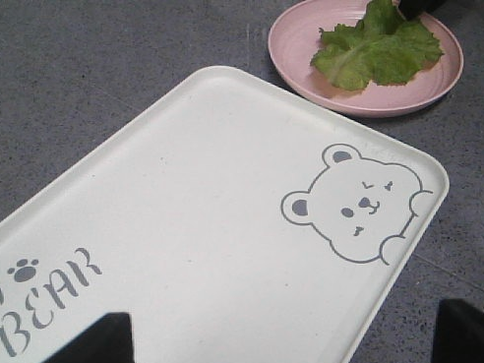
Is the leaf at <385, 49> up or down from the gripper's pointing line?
up

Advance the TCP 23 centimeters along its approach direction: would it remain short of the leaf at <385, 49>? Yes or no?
yes

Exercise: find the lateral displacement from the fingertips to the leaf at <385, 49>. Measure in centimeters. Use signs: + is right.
11.3

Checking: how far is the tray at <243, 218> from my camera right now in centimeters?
38.8

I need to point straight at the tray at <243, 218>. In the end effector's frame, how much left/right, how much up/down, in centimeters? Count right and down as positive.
(-2.6, 7.3)

